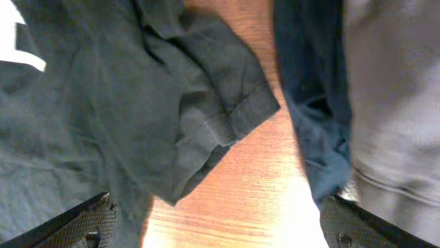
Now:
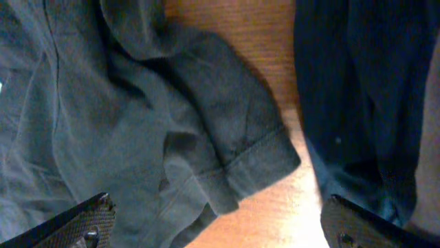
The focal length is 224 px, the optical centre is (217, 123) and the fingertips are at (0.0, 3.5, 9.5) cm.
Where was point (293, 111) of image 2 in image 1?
[274, 74]
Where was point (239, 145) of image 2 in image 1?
[237, 99]
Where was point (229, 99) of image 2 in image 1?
[229, 66]
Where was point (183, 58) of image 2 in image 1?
[195, 38]
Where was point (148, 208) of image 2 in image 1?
[168, 155]
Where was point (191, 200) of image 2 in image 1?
[200, 148]
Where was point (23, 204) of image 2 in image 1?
[58, 165]
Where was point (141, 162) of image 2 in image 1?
[162, 118]
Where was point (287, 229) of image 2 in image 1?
[273, 165]
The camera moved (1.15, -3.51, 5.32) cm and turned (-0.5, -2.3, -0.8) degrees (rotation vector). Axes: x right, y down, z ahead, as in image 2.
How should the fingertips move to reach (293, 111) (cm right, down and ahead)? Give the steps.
Same point in image 1: (274, 74)
Lens distortion: small
Without the rotation = (274, 74) rotated by (0.5, 2.3, 0.8) degrees = (285, 72)
Shift in y = 72 − 111 = -39 px
Pixels from centre = 72 − 123 = -51 px
Depth = (focal length × move down − pixels from centre × move ahead) ÷ shift = (224 × (-3.51) − (-51) × 5.32) ÷ (-39) = (-786.24 − (-271.32)) ÷ (-39) = -514.92 ÷ (-39) = 13.2 cm
Right of the camera = (x − centre x) × depth ÷ focal length = (293 − 217) × 13.2 ÷ 224 = 4.5 cm
Down from the camera = (y − centre y) × depth ÷ focal length = (111 − 123) × 13.2 ÷ 224 = -0.7 cm
Offset = (right, down, depth) − fingertips = (4.5, -0.7, 13.2) − (0.0, 3.5, 9.5) = (4.5, -4.2, 3.7) cm
Between the fingers? no
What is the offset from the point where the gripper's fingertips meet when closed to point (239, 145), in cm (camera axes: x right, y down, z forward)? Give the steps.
Same point in image 1: (237, 99)
Lens distortion: small
Without the rotation = (237, 99) rotated by (0.5, 2.3, 0.8) degrees = (246, 97)
Shift in y = 97 − 145 = -48 px
Pixels from centre = 97 − 123 = -26 px
Depth = (focal length × move down − pixels from centre × move ahead) ÷ shift = (224 × (-3.51) − (-26) × 5.32) ÷ (-48) = (-786.24 − (-138.32)) ÷ (-48) = -647.92 ÷ (-48) = 13.5 cm
Right of the camera = (x − centre x) × depth ÷ focal length = (239 − 217) × 13.5 ÷ 224 = 1.3 cm
Down from the camera = (y − centre y) × depth ÷ focal length = (145 − 123) × 13.5 ÷ 224 = 1.3 cm
Offset = (right, down, depth) − fingertips = (1.3, 1.3, 13.5) − (0.0, 3.5, 9.5) = (1.3, -2.2, 4.0) cm
Between the fingers? no
